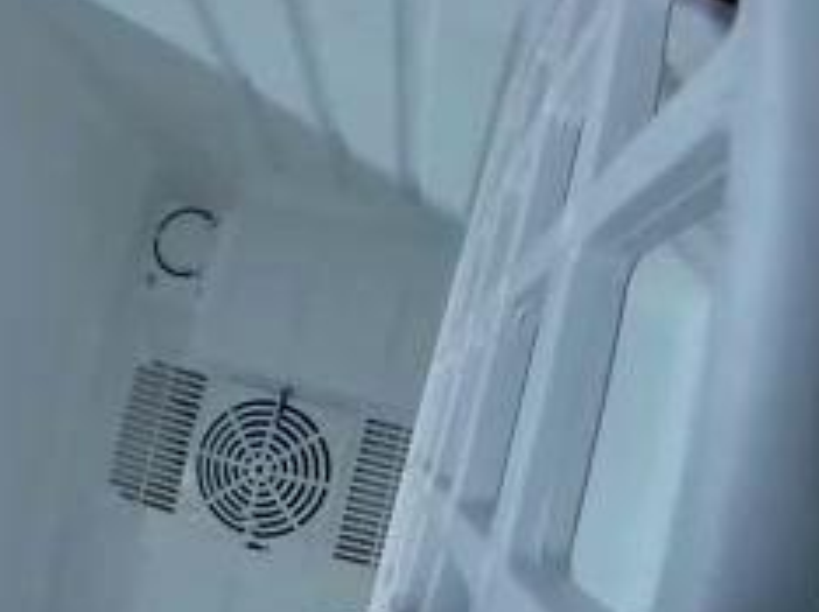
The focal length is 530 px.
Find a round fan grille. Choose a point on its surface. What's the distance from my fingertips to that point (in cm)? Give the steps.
Where the fingertips would meet: pixel (513, 609), depth ≈ 11.0 cm
Round fan grille: pixel (264, 459), depth ≈ 29.5 cm
Forward = object depth - fingertip depth = 29.5 - 11.0 = 18.5 cm
Right of the fingertips ≈ -13.2 cm
Down from the fingertips ≈ 0.1 cm
Straight-line distance = sqrt(forward^2 + right^2 + down^2) = sqrt(18.5^2 + (-13.2)^2 + 0.1^2) = 22.7 cm
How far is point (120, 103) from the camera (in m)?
0.234
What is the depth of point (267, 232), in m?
0.312
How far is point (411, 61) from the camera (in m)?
0.179
